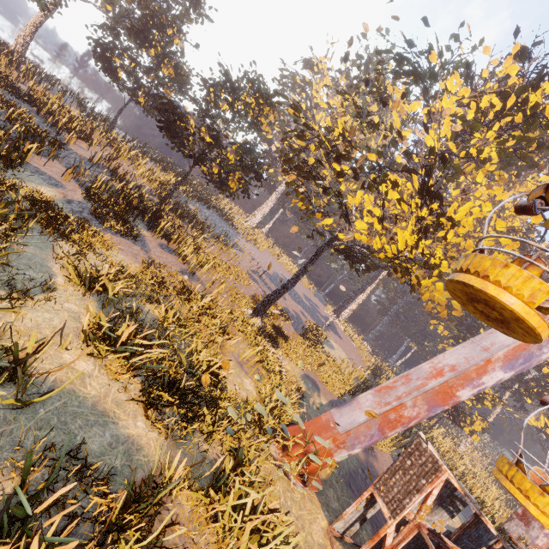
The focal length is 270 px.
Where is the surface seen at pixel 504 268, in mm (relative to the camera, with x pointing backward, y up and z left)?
(-4125, 84, -3461)

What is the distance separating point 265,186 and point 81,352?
62.7 metres

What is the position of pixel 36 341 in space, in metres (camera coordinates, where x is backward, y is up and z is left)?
(-5.43, -1.33, 4.71)

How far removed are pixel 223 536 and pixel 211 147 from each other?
2007 centimetres

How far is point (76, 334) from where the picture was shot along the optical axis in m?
6.90

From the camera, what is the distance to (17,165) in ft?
39.0

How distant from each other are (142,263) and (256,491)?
10089mm

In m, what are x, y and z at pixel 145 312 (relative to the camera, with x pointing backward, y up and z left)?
(-10.19, -1.42, 4.79)

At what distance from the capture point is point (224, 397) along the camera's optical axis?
31.2 ft

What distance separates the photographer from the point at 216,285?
17.8 m

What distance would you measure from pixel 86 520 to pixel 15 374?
2798 mm

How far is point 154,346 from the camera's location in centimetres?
851

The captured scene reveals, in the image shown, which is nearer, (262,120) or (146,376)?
(146,376)

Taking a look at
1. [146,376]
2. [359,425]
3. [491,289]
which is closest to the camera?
[491,289]

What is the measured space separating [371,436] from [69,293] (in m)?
10.7

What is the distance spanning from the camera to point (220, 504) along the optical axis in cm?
587

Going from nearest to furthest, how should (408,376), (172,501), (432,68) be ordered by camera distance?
(172,501) < (408,376) < (432,68)

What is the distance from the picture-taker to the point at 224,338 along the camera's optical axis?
1208 centimetres

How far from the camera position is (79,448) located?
5008mm

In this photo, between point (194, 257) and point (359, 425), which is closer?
point (359, 425)

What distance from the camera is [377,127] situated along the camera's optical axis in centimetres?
1573

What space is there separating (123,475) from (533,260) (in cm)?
788
